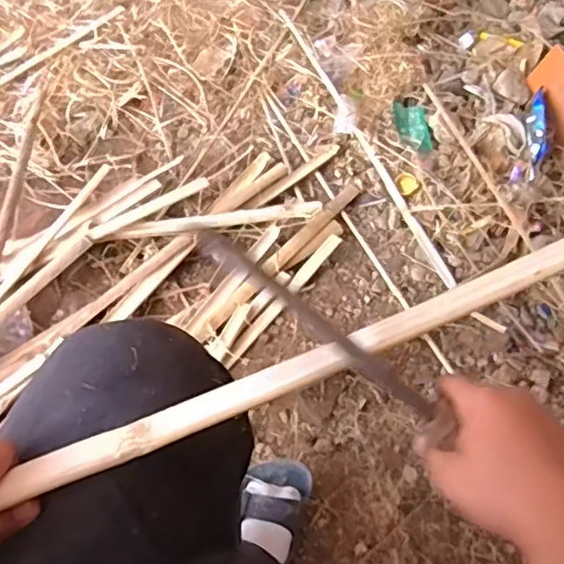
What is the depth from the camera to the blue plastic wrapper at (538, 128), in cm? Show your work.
Opposite edges: (542, 87), (531, 181)
Real size across the view ≈ 16.7 cm
Apparent size = √((542 − 531)² + (181 − 87)²) = 95 px
Focal length ≈ 570 px
Distance from the camera = focal length × real size ÷ apparent size = 570 × 16.7 ÷ 95 = 100.2 cm
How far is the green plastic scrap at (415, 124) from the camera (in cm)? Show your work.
Opposite edges: (394, 102), (430, 151)
Real size across the view ≈ 11.4 cm
Apparent size = √((430 − 394)² + (151 − 102)²) = 61 px
Distance from the camera = focal length × real size ÷ apparent size = 570 × 11.4 ÷ 61 = 106.5 cm
